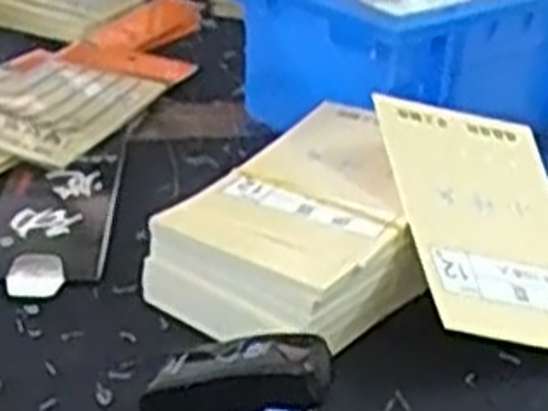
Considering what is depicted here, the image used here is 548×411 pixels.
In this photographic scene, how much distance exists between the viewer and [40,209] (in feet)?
1.486

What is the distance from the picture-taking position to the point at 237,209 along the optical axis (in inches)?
15.15

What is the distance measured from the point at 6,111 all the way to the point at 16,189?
0.068 m

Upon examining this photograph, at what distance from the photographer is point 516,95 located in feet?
1.654

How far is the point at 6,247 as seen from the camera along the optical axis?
421mm

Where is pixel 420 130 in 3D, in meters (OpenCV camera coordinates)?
(0.055, -0.028, 0.424)

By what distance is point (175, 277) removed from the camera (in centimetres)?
38.3

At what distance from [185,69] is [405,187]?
0.241 meters

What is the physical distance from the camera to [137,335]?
384 mm

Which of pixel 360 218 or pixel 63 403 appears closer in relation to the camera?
pixel 63 403

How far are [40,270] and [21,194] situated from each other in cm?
6.5

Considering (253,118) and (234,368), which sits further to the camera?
(253,118)

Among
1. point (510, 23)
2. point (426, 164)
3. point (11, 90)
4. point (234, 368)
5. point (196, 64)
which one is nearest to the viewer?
point (234, 368)

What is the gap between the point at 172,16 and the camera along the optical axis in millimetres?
671

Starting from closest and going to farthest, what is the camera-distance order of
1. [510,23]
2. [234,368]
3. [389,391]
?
[234,368], [389,391], [510,23]

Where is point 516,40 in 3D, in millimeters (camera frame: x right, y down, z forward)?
(104, -71, 491)

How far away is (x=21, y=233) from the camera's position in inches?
16.96

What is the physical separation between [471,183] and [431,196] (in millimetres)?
21

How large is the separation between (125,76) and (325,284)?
25.7 centimetres

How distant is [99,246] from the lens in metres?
0.430

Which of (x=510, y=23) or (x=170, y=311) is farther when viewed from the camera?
(x=510, y=23)

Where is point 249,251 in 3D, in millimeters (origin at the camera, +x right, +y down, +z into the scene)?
(-8, 15, 366)

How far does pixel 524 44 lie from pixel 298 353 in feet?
0.762
